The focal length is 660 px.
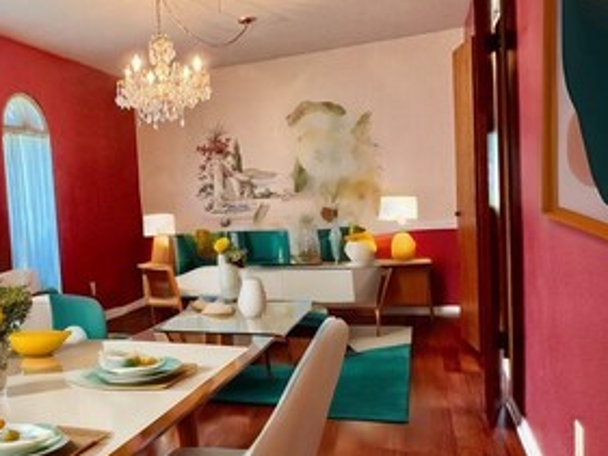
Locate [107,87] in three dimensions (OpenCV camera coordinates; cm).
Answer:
(-217, -154, 694)

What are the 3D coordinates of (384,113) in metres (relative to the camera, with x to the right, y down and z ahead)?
(0.73, -1.15, 7.03)

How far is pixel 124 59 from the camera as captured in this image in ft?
20.8

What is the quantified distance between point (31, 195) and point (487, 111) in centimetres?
373

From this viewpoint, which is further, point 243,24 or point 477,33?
point 243,24

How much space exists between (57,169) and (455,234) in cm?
392

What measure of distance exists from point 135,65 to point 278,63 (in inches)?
126

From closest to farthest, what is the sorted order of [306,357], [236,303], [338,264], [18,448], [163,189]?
[18,448]
[306,357]
[236,303]
[338,264]
[163,189]

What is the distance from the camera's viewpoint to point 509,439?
3516 mm

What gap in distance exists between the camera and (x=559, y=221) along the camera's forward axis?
2403 mm

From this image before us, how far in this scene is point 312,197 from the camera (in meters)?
7.20

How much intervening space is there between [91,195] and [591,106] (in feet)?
17.8

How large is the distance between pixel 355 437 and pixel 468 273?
187 cm

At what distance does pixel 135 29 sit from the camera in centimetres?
533

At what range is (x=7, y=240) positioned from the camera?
16.5 feet

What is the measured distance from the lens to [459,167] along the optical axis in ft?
17.6

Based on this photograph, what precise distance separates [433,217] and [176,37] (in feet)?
10.1

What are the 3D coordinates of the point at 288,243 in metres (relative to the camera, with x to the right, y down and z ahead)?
(-0.21, 0.16, 6.98)

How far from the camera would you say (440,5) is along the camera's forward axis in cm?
583

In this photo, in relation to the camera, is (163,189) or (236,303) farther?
(163,189)

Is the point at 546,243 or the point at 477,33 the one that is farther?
the point at 477,33

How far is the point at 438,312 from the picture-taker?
22.5 ft

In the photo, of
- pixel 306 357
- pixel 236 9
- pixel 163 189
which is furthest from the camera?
pixel 163 189
